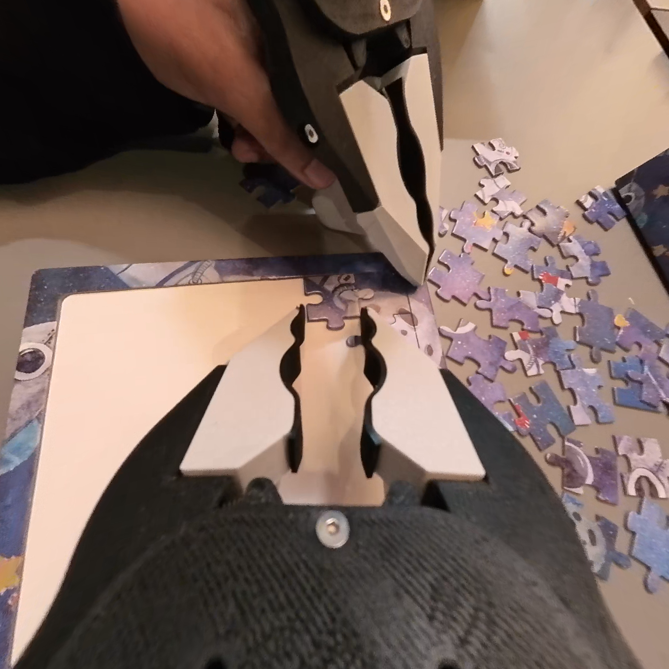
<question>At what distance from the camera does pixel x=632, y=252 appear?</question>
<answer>205 mm</answer>
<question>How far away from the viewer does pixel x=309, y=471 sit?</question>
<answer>137 mm</answer>
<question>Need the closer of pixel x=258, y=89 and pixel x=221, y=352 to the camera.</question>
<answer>Pixel x=258, y=89</answer>
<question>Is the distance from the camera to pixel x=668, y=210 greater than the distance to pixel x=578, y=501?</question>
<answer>Yes</answer>
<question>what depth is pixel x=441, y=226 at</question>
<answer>190 mm</answer>
